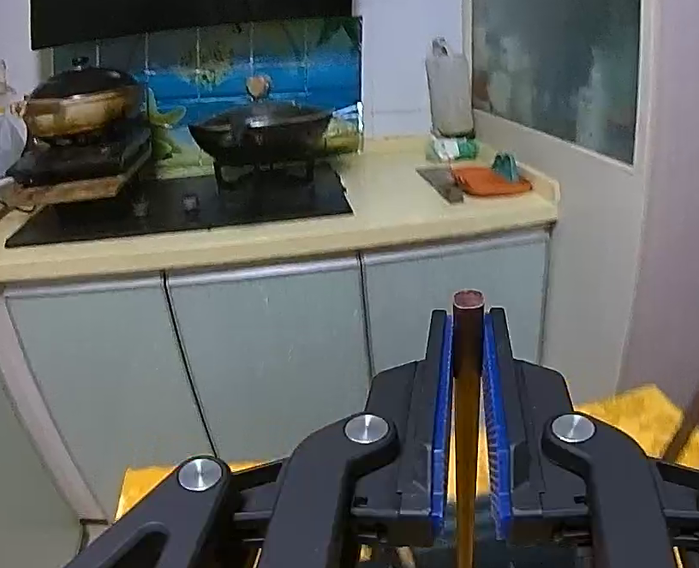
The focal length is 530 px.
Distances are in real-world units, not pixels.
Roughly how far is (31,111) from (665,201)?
1.162 m

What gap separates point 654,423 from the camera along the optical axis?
0.540 metres

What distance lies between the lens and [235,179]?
3.930 ft

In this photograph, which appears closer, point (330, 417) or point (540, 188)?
point (540, 188)

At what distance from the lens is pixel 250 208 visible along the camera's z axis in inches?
41.20

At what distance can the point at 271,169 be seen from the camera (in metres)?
1.243

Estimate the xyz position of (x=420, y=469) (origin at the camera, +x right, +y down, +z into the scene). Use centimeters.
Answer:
(1.0, 2.9, 7.7)

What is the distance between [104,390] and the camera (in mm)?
1003

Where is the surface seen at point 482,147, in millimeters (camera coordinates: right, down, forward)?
(340, -350, 1299)

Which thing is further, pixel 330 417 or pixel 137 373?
pixel 330 417

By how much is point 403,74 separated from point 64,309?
1041 millimetres

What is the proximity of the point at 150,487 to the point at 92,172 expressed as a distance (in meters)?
0.665

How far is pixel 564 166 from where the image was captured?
91.5 centimetres

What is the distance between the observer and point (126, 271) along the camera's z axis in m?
0.905

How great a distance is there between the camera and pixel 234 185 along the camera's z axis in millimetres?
1183

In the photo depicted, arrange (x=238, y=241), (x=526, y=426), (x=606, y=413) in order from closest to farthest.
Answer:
(x=526, y=426), (x=606, y=413), (x=238, y=241)

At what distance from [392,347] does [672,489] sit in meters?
0.990

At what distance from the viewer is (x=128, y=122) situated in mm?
1141

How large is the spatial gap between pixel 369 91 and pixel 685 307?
3.206 feet

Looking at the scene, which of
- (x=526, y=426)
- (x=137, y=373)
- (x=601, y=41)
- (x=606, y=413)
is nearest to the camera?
(x=526, y=426)

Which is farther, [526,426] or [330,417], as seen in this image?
[330,417]

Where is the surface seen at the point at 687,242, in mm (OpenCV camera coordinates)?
(547, -54, 736)

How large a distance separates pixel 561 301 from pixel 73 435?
3.620 feet
